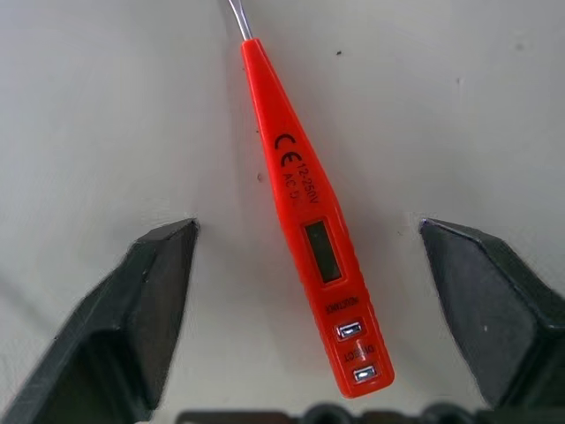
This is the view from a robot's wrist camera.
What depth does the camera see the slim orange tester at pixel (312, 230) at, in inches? Roughly 3.6 inches.
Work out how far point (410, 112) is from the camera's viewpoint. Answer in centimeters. Roughly 9.4 centimeters.
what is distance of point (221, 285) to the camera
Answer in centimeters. Roughly 9.8 centimeters.
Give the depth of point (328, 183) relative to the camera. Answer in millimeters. Roughly 92 millimeters.
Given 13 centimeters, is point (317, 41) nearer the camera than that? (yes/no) Yes.
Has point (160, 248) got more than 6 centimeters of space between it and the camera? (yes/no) Yes.
